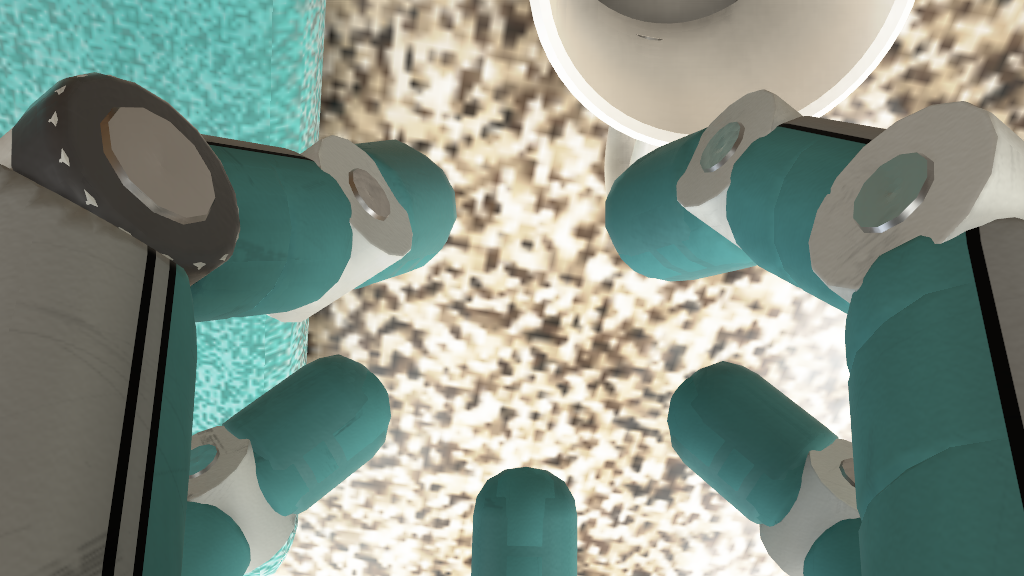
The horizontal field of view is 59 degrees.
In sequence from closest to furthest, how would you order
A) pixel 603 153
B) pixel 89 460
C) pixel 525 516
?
pixel 89 460
pixel 525 516
pixel 603 153

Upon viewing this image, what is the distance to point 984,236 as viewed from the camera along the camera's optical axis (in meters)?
0.062

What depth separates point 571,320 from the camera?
0.335 metres

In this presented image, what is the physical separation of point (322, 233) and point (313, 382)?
0.053m

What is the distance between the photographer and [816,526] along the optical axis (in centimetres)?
12.8

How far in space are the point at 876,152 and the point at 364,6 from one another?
0.738 ft

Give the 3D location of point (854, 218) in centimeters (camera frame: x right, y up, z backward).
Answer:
(2.7, 0.6, -7.3)

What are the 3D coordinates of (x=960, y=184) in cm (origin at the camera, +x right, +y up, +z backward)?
(3.2, 0.7, -6.5)

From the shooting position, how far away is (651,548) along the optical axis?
1.309 feet

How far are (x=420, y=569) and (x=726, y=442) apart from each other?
0.993ft

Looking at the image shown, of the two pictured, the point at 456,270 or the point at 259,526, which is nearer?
the point at 259,526

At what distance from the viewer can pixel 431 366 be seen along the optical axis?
348 millimetres

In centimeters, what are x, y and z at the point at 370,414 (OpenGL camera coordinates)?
(-2.2, -2.0, -14.1)

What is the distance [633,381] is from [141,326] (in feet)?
0.985

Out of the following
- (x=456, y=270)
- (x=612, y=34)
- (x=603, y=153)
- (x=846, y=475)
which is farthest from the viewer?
(x=456, y=270)

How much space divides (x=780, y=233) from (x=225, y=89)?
0.633 feet

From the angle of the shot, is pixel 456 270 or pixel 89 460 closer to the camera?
pixel 89 460

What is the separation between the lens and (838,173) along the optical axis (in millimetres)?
79

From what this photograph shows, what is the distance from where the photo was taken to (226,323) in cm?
28.4

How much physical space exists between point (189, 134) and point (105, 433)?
1.26 inches

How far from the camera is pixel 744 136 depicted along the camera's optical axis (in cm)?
10.0

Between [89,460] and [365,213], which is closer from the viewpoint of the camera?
[89,460]

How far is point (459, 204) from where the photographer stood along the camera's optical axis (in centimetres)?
31.0
